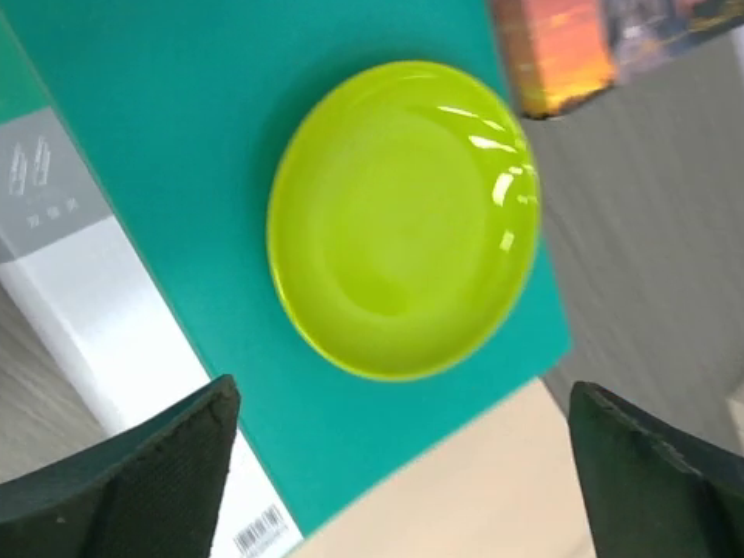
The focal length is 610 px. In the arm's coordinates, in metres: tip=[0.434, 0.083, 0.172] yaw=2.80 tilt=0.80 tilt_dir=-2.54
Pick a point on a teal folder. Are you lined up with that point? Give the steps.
Teal folder: pixel (183, 56)
Going straight down, the gripper lands at: (244, 286)
Error right in the picture ≈ -0.018 m
Error up in the picture ≈ 0.092 m
Picture right, in the arm's axes = (cos(yaw), sin(yaw)) = (cos(2.80), sin(2.80)) = (-0.942, 0.335)
Picture up, in the arm's axes = (-sin(yaw), cos(yaw)) = (-0.335, -0.942)
Move = error right × picture right + error up × picture up = -0.018 × (-0.942, 0.335) + 0.092 × (-0.335, -0.942) = (-0.014, -0.093) m
New position = tip + move = (0.434, 0.083) + (-0.014, -0.093) = (0.420, -0.010) m
Distance to move = √((-0.014)² + (-0.093)²) = 0.094 m
Lined up (within 0.02 m)? 0.094 ≥ 0.02, so no
